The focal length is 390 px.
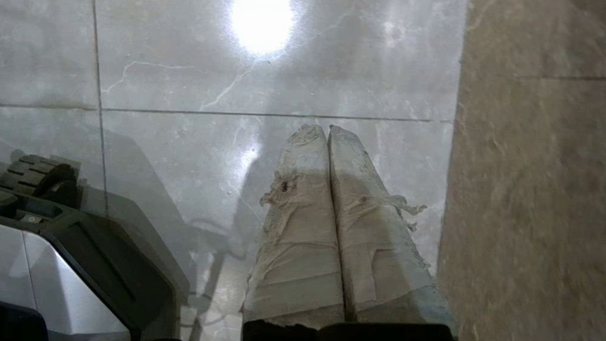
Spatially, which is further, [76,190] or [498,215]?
[76,190]

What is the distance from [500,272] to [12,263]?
557 mm

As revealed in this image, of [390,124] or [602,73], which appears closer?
[602,73]

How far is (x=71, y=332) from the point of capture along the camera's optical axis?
0.42 meters

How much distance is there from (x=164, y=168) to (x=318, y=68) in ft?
0.95

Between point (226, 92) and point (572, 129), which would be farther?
point (226, 92)

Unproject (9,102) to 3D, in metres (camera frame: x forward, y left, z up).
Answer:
(0.584, 0.452, 0.104)

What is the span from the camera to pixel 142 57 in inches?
22.69

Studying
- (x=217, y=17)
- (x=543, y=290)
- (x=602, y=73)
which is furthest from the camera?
(x=217, y=17)

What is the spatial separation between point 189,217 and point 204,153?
11.0cm

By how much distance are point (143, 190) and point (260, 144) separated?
0.20 metres

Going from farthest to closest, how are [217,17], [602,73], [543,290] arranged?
[217,17], [543,290], [602,73]

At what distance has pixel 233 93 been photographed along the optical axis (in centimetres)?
59.4

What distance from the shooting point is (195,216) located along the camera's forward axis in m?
0.64

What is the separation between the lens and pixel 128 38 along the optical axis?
22.38 inches

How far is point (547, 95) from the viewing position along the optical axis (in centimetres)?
40.6

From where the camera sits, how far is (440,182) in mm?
634

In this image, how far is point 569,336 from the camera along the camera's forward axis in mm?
383

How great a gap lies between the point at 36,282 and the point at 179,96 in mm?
312

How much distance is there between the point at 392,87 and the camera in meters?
0.60

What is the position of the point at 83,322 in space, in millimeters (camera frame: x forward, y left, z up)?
(419, 239, -165)

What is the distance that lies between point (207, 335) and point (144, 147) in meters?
0.35

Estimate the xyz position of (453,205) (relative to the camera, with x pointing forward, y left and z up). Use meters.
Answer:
(0.614, -0.235, -0.055)
